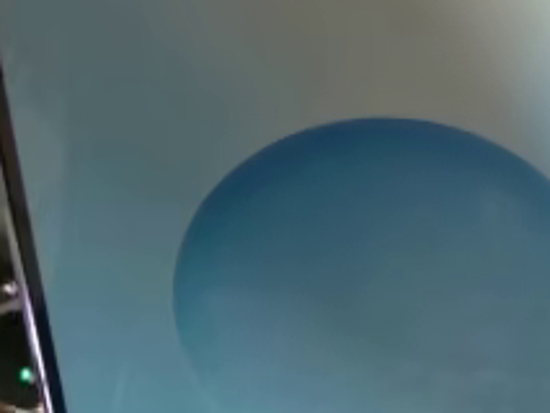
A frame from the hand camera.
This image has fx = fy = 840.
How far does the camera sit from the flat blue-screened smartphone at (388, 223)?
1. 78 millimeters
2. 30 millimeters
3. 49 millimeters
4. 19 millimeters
1
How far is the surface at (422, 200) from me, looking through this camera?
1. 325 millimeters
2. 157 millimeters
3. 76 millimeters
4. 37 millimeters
3
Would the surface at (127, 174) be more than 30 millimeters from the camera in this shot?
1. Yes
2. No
1
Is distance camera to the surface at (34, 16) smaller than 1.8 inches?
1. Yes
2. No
2
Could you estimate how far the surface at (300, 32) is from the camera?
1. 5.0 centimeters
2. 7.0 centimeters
2
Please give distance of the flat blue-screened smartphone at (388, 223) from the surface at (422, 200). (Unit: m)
0.004 meters.
